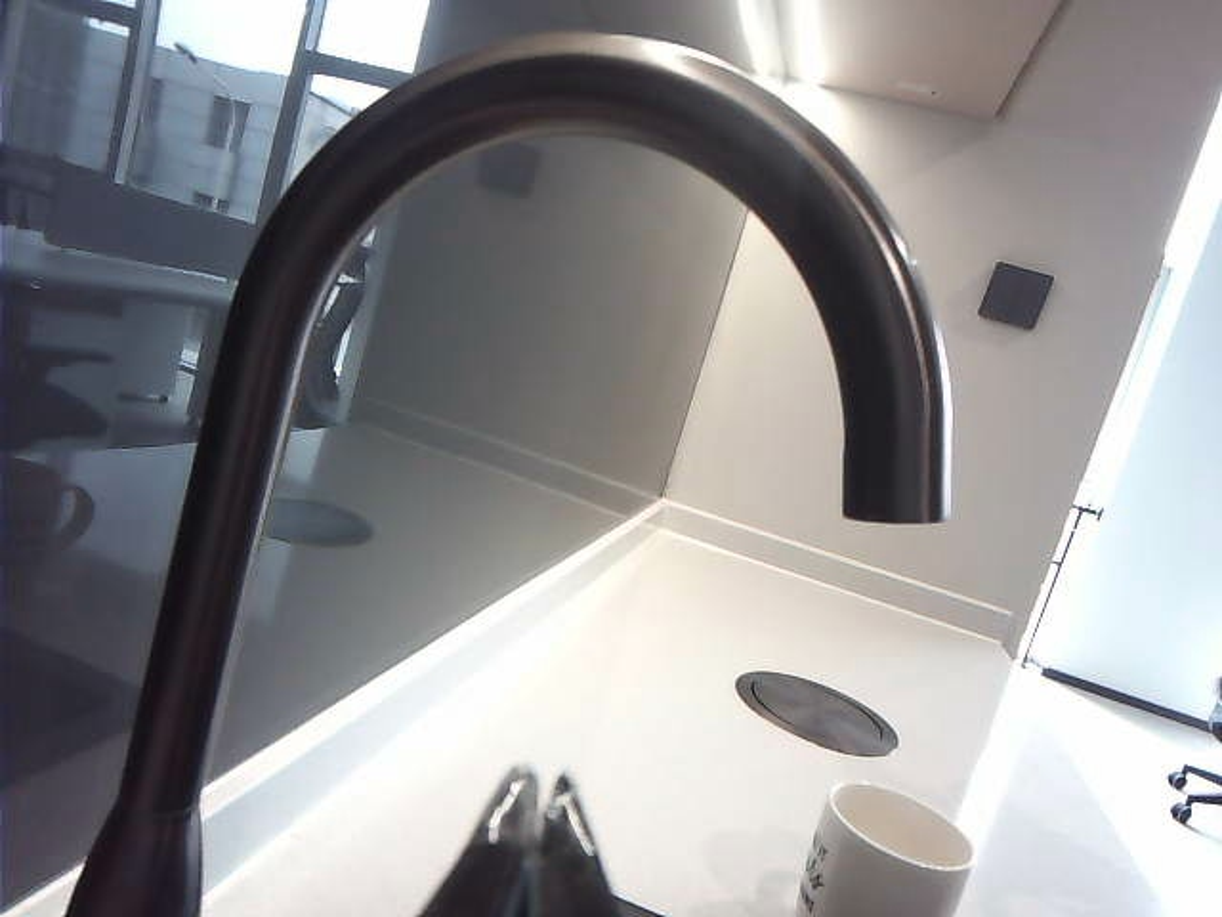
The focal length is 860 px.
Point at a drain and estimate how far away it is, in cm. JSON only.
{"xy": [812, 711], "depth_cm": 86.9}
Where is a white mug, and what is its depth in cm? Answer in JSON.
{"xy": [888, 858], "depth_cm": 47.5}
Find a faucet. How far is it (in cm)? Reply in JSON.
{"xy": [663, 96], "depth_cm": 20.2}
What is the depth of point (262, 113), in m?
0.36
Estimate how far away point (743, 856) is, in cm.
59.5
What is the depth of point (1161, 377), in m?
3.14
